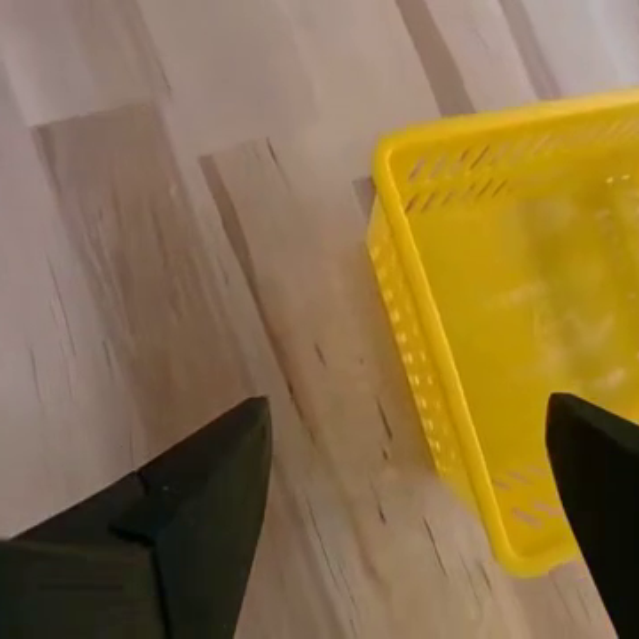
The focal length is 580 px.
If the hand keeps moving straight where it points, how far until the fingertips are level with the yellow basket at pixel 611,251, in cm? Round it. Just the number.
13
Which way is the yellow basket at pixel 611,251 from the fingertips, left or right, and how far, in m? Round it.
right by 0.09
